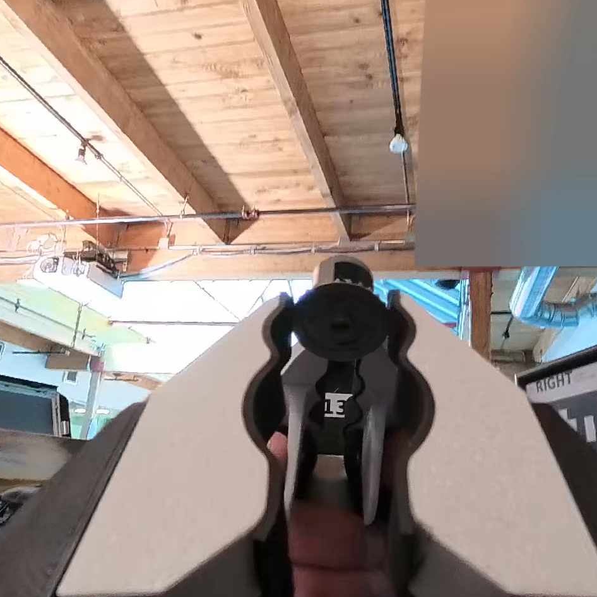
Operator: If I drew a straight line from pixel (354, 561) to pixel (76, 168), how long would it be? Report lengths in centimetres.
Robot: 501.8 centimetres
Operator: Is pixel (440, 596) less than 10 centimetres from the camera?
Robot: yes
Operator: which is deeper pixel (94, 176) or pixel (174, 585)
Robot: pixel (94, 176)
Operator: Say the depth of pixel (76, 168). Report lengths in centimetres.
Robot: 468.6 centimetres
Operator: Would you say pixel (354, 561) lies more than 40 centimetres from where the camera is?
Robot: no
